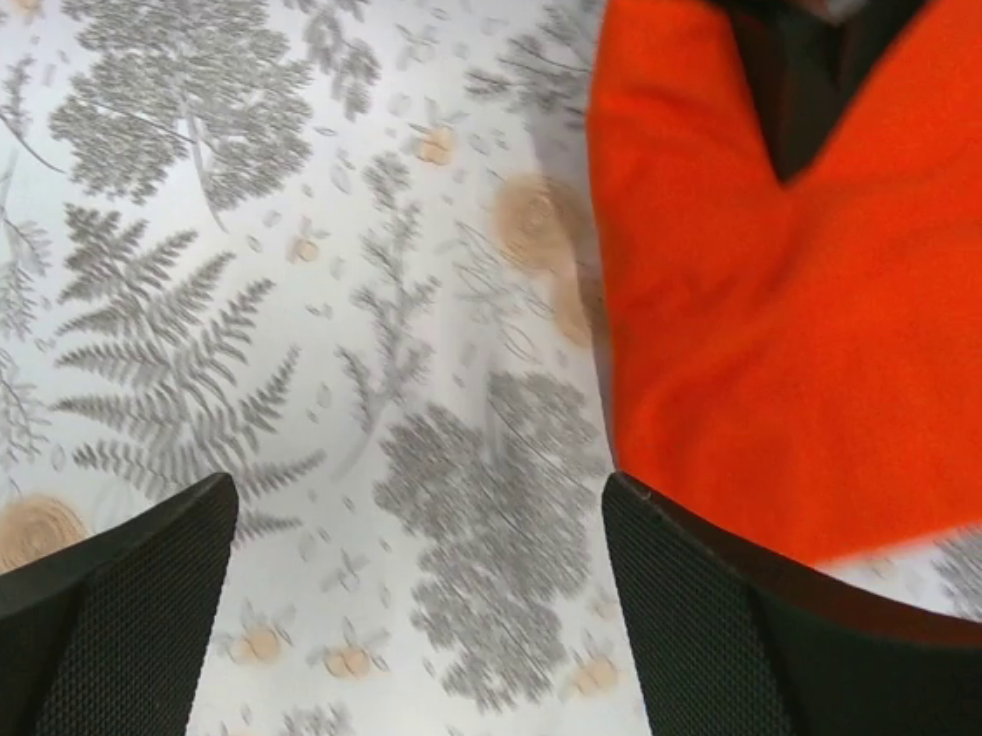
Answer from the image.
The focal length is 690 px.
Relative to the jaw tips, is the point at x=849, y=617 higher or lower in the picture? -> lower
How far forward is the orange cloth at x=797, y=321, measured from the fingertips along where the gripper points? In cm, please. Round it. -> 11cm
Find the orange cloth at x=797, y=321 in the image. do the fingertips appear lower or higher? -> lower
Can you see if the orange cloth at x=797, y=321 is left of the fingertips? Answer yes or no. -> no
